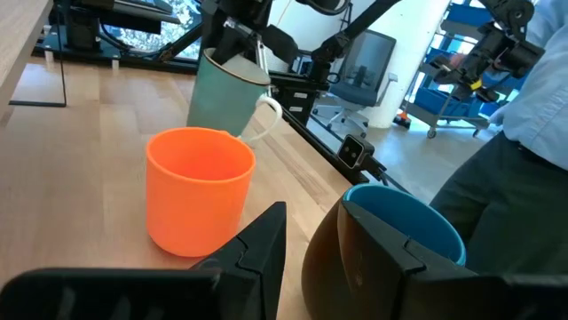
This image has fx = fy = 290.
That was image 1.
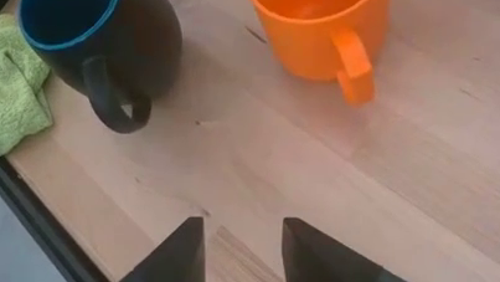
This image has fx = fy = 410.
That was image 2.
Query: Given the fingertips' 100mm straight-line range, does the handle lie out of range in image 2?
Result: yes
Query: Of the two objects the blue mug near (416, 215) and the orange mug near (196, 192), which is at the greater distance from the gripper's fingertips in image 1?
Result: the blue mug
